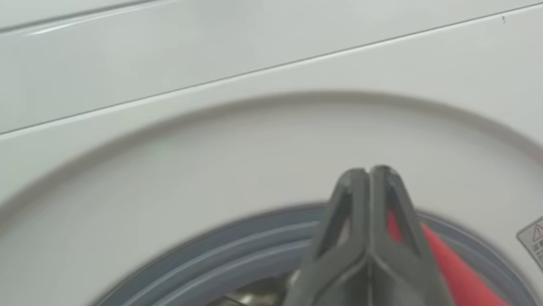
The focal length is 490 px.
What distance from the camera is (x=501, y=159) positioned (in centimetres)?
26.4

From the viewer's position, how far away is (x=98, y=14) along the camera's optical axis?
0.732 ft

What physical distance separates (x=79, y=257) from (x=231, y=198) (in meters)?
0.074

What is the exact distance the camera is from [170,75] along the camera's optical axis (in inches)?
8.97

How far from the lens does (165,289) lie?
260mm

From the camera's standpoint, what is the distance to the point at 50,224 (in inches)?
9.80

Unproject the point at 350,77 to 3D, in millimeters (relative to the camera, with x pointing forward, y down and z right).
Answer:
(233, -36, 38)

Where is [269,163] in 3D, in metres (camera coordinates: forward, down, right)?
(0.253, 0.006, 0.000)

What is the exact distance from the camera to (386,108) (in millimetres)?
246

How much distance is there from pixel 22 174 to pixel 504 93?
22.9 cm

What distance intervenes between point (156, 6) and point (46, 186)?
0.092 meters

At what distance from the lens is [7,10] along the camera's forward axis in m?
0.221

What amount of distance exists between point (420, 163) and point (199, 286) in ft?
0.432

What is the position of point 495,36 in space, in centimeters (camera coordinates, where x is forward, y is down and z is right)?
(23.7, -6.1, 11.5)

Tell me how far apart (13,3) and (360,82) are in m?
0.147

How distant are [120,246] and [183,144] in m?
0.058

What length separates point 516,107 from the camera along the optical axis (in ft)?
0.803

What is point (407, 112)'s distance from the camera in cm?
24.9
